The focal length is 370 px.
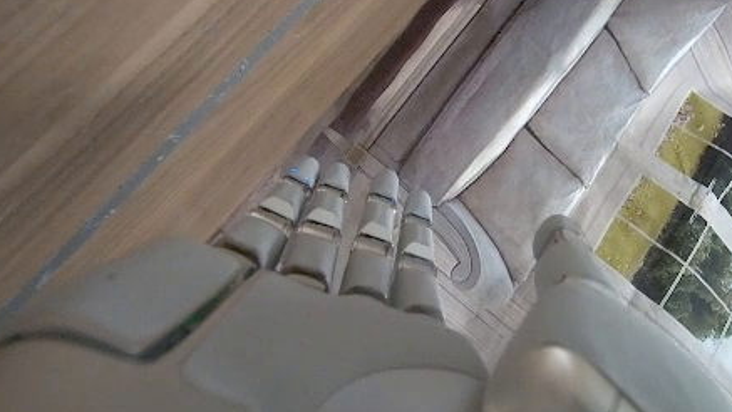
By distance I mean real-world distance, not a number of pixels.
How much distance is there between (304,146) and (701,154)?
642 mm

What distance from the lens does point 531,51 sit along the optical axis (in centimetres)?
53.9

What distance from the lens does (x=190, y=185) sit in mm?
344

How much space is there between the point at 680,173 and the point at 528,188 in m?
0.258

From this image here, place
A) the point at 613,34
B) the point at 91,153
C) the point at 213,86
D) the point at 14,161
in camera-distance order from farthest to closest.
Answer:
1. the point at 613,34
2. the point at 213,86
3. the point at 91,153
4. the point at 14,161

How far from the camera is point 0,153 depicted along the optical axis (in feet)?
0.566

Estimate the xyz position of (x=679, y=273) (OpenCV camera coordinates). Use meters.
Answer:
(0.492, 0.098, 0.523)

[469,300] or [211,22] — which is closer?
[211,22]

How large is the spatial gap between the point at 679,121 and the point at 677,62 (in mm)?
91

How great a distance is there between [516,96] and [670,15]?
0.297 metres

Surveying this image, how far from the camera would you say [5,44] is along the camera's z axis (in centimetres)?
14.2

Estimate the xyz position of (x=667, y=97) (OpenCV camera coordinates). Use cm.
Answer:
(51.9, -17.2, 57.9)

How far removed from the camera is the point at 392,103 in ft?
1.793

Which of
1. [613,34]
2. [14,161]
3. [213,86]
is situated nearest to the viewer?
[14,161]

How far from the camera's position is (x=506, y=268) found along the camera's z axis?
0.563 meters

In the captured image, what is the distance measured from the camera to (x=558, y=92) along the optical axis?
55.6 centimetres

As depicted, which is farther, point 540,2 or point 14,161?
point 540,2

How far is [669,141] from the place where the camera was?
567 millimetres

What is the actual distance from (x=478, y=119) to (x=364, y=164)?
18.1 cm

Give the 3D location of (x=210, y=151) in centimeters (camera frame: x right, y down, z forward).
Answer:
(-12.7, -4.2, 33.1)

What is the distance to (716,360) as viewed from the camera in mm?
526

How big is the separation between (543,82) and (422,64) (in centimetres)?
18.8

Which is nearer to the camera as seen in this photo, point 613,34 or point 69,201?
point 69,201
